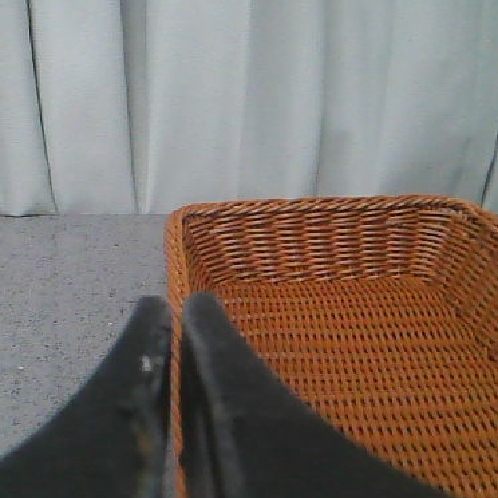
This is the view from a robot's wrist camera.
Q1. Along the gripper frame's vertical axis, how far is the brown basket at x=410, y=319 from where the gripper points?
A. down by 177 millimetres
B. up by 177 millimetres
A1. A. down by 177 millimetres

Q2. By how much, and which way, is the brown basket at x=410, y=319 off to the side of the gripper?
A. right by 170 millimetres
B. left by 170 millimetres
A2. A. right by 170 millimetres

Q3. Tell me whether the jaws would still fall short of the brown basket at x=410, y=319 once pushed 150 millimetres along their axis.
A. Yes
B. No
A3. A. Yes

